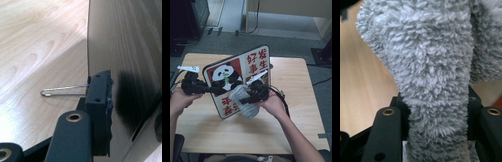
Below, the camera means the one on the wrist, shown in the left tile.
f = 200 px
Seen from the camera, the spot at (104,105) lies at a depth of 84 mm.
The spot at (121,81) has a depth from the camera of 111 mm.
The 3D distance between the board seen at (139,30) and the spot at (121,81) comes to 39 mm.
